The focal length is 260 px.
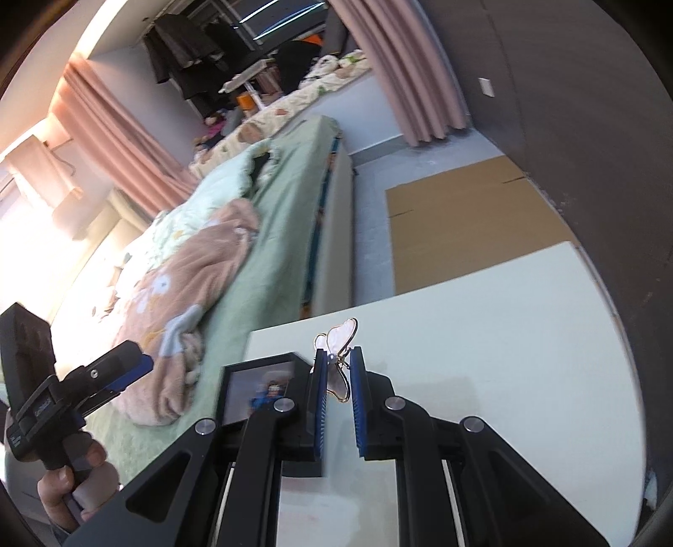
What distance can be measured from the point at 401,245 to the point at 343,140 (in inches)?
36.94

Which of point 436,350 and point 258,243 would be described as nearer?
point 436,350

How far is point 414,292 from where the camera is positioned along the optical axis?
10.88 inches

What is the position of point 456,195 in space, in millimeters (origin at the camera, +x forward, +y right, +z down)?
(976, 516, -397)

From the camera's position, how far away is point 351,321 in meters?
0.138

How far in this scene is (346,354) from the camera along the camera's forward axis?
5.10 inches

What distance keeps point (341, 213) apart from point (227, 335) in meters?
0.691

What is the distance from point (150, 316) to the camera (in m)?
0.467

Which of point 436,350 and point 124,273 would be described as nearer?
point 436,350

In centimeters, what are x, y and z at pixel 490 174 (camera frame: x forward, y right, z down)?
(94.0, 70.2, -51.6)

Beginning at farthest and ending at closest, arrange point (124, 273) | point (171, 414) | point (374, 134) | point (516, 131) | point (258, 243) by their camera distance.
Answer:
point (374, 134) → point (124, 273) → point (516, 131) → point (258, 243) → point (171, 414)

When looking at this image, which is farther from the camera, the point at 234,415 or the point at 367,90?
the point at 367,90

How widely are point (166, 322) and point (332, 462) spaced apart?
1.294 ft

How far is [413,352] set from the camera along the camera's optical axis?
237 mm

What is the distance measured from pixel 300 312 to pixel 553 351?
0.451m

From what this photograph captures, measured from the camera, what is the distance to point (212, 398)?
33.8 cm

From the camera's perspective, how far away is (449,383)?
201 mm

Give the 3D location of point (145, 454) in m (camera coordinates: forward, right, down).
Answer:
(0.332, -0.386, 0.336)

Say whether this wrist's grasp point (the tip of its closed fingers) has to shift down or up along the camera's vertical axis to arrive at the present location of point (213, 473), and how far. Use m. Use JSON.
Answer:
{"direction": "down", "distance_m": 0.018}

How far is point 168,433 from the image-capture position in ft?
1.097

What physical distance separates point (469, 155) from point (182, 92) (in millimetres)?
2013

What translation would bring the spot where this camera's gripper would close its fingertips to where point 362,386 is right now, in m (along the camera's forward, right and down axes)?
(-0.037, 0.009, 0.000)

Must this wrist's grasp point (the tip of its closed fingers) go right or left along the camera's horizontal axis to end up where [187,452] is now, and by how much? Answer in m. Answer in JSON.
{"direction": "left", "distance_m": 0.044}

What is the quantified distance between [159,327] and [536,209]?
46.83 inches

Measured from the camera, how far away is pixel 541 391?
0.484 ft

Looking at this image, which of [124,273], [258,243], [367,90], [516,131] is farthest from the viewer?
[367,90]

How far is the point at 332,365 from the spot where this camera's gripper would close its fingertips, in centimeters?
0.8
